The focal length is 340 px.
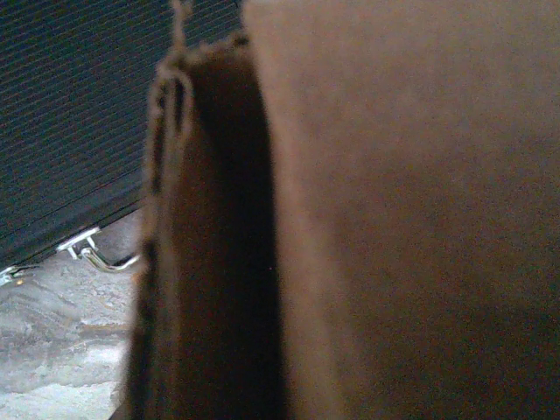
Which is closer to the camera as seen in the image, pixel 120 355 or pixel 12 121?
pixel 12 121

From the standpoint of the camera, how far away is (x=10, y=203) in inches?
8.48

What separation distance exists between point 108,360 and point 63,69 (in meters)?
0.222

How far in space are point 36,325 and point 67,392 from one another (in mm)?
59

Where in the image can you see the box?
(394, 219)

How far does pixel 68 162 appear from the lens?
0.222 meters

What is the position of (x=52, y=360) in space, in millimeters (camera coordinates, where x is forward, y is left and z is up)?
(271, 185, -120)

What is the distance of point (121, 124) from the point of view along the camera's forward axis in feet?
0.749

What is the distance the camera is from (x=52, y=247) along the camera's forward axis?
0.238 m

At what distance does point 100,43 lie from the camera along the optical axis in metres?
0.230

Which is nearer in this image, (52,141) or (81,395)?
(52,141)

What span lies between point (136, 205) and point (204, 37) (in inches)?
5.05

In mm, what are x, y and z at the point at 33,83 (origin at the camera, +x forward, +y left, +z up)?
(223, 164, 83)

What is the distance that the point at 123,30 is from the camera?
0.233 metres

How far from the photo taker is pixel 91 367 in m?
0.275

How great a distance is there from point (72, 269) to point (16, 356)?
0.254 ft

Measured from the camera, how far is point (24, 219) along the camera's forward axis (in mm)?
216
